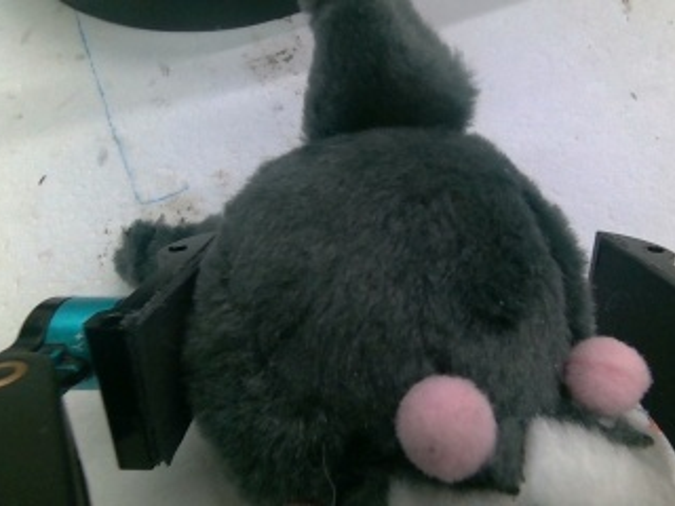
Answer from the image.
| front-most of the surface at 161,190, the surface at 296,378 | The surface at 296,378 |
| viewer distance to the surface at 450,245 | 6.4 cm |
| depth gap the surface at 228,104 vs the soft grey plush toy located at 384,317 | 7.7 cm |
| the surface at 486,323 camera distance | 6.1 cm |
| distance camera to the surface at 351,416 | 6.2 cm |
